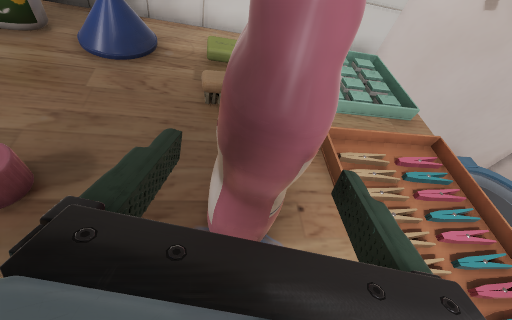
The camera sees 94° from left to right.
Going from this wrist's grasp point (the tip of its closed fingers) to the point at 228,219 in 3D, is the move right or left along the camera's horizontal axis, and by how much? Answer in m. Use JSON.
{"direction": "left", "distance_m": 0.024}

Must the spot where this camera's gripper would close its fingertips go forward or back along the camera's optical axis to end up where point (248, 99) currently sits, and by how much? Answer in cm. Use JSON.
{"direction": "back", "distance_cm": 4.8}

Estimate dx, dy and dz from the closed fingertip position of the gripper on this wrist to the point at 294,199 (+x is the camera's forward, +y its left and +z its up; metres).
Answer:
(0.122, -0.041, -0.043)

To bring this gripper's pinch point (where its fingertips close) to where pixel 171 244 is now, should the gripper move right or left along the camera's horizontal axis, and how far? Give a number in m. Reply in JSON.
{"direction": "left", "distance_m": 0.024}

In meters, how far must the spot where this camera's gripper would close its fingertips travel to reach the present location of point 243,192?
0.022

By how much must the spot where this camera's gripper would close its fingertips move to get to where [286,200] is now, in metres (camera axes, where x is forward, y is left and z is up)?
(0.119, -0.031, -0.043)

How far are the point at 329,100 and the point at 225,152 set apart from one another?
59 millimetres

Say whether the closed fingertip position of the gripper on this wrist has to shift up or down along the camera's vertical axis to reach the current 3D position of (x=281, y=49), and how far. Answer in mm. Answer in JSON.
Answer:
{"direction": "up", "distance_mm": 47}

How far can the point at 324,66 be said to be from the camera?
3.92 inches

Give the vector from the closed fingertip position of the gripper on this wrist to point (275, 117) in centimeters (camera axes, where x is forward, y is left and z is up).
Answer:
(-4.9, -0.5, 2.1)

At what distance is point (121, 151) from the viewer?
0.267 m

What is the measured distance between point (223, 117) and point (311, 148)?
0.046 metres

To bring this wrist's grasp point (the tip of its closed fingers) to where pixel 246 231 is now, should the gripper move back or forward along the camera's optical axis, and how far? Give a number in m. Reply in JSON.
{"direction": "forward", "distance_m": 0.034}

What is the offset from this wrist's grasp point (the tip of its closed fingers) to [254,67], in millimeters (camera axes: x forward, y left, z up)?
(-50, 4, 42)

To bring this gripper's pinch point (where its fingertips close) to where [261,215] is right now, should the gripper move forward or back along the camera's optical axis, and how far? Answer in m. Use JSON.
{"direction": "forward", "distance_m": 0.023}

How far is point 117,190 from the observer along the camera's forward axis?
0.086 meters

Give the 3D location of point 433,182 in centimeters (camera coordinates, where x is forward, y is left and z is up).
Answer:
(33.1, -24.4, -3.1)

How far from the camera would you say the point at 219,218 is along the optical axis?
0.609 ft

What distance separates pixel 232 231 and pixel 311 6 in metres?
0.156

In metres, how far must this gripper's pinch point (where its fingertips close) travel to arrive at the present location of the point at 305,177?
0.158
